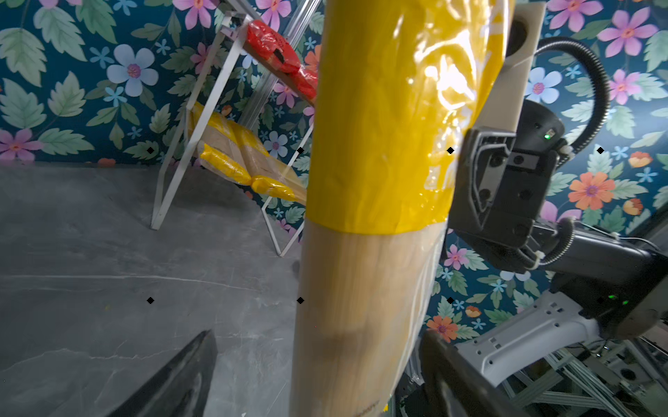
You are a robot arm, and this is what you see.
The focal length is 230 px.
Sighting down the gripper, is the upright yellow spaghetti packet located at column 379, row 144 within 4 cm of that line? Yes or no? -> no
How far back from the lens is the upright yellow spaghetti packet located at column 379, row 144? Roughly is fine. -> Somewhere near 6 cm.
